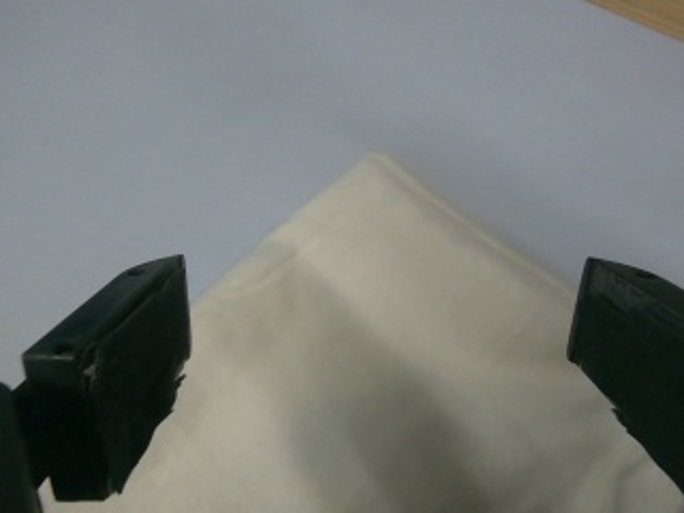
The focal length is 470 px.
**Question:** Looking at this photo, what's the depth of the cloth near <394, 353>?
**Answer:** 165 mm.

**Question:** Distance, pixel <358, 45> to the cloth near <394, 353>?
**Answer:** 167 mm.

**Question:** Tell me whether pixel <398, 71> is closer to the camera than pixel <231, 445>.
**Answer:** No.

